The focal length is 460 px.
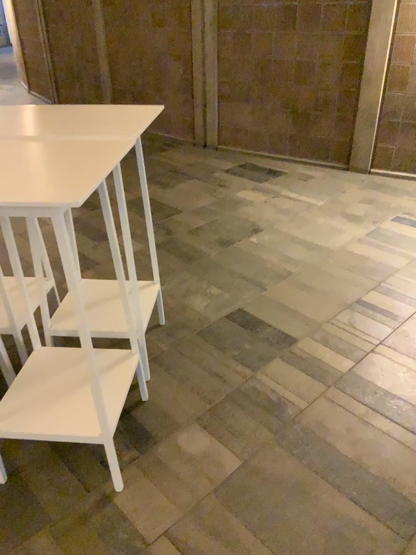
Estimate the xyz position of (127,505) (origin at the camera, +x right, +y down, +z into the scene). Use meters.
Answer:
(-0.29, 0.85, 1.68)

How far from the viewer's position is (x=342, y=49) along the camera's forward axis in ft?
14.8

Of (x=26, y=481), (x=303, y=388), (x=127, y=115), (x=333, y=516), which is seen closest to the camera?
(x=333, y=516)

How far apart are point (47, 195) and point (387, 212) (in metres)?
3.47

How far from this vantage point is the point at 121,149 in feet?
4.92

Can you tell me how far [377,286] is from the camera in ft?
9.66

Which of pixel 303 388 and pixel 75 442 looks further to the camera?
pixel 303 388

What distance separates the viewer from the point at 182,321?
267 centimetres

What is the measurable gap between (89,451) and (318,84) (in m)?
4.25

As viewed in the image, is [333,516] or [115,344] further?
[115,344]

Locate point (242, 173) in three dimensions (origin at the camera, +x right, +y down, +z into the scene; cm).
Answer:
(39, -106, 498)

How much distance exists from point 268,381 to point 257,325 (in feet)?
1.48

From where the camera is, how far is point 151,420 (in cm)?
202

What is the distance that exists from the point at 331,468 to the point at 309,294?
1257mm

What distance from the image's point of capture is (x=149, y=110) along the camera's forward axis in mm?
2064

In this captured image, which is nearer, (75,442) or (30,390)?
(75,442)

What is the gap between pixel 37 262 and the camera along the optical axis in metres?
1.81

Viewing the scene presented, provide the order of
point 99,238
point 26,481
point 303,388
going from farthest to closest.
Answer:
point 99,238 > point 303,388 > point 26,481

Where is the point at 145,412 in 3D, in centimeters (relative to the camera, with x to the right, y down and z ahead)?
(-28, 63, 207)

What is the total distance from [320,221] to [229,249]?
935 millimetres

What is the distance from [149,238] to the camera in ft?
7.75

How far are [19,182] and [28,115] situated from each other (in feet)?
2.92

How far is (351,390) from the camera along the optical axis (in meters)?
2.17
